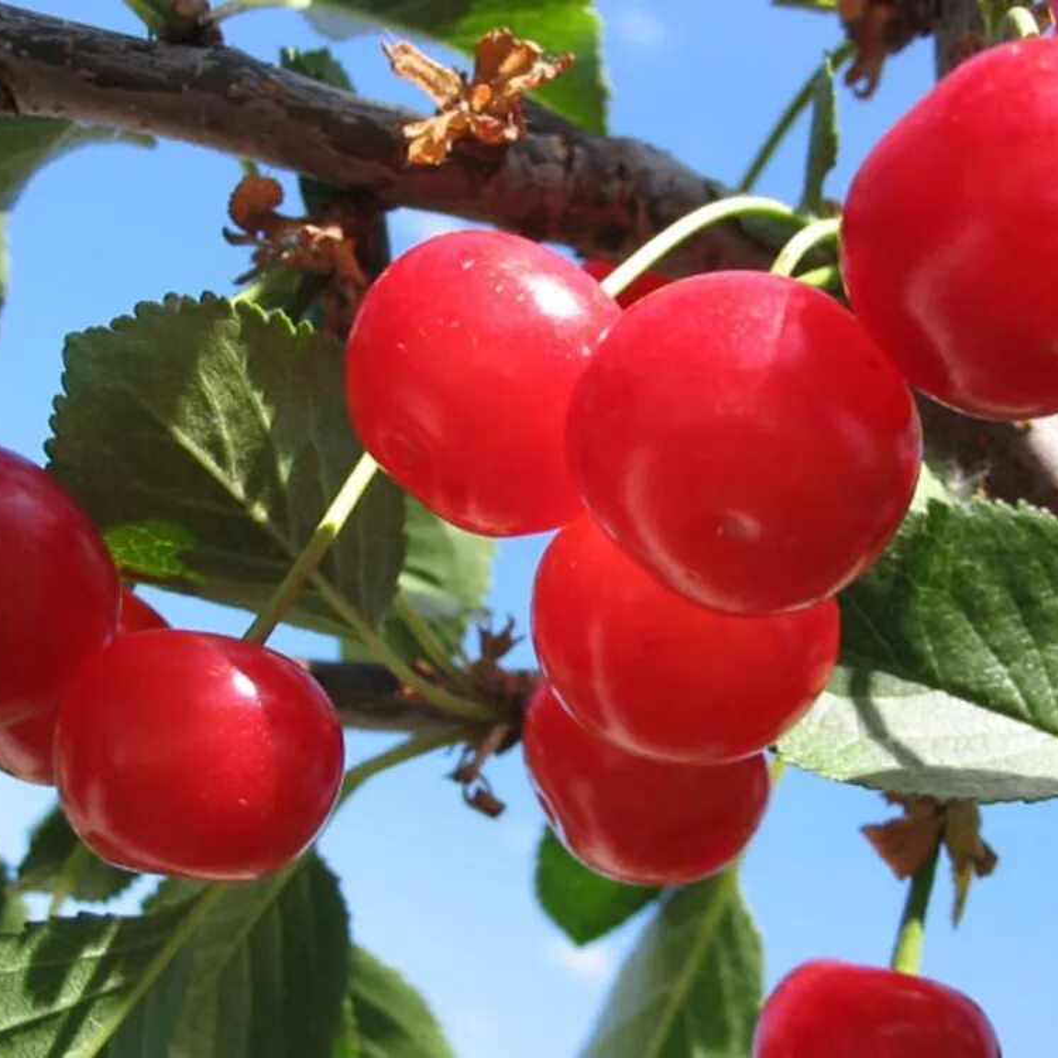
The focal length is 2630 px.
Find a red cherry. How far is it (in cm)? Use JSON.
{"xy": [1047, 229], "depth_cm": 13.2}
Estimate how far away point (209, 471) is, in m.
0.183
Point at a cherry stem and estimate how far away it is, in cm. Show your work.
Pixel: (687, 233)
Edges: (601, 281), (775, 199)
Size in pixels = √((775 − 601)² + (281 − 199)²) = 192 px
Real size ≈ 1.2 cm
Distance from the camera = focal length × real size / size in pixels = 2630 × 1.2 / 192 = 16.4 cm
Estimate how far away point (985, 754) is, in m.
0.167
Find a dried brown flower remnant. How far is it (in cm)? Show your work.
Pixel: (474, 96)
Edges: (401, 130), (570, 55)
Size in pixels = √((570 − 401)² + (130 − 55)²) = 185 px
Real size ≈ 1.3 cm
Distance from the camera = focal length × real size / size in pixels = 2630 × 1.3 / 185 = 18.5 cm
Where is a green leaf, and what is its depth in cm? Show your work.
Pixel: (223, 456)
Edges: (74, 335), (390, 597)
Size in pixels = √((390 − 74)² + (597 − 335)²) = 410 px
Real size ≈ 2.8 cm
Distance from the camera = focal length × real size / size in pixels = 2630 × 2.8 / 410 = 18.0 cm
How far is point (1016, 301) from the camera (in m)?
0.133
